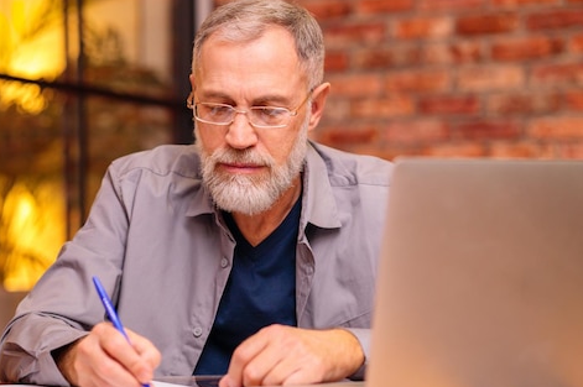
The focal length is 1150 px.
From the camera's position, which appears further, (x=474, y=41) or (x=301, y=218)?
(x=474, y=41)

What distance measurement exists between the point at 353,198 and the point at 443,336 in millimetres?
927

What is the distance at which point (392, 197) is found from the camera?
1204 millimetres

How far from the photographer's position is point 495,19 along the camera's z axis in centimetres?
386

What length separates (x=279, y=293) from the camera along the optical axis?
6.80 feet

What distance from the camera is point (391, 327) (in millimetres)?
1237

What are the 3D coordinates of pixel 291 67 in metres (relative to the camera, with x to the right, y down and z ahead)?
(0.00, -0.22, 2.03)

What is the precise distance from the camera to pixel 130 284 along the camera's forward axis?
2049mm

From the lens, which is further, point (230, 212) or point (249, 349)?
point (230, 212)

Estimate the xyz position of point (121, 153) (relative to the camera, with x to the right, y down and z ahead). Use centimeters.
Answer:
(-61, -14, 413)

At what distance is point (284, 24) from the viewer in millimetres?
2048

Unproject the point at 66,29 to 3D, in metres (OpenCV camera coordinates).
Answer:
(-0.76, -0.55, 3.85)

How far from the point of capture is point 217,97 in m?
1.95

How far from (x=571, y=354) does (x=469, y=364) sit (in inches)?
5.4

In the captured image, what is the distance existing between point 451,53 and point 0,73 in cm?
149

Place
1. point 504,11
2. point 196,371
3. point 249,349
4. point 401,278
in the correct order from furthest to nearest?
point 504,11, point 196,371, point 249,349, point 401,278

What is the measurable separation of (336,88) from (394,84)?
213mm

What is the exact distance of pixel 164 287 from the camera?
6.78 feet

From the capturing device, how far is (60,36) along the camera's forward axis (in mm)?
3825

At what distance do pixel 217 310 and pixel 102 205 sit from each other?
291mm

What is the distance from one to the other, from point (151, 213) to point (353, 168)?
41cm

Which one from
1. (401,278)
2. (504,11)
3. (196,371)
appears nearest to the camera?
(401,278)
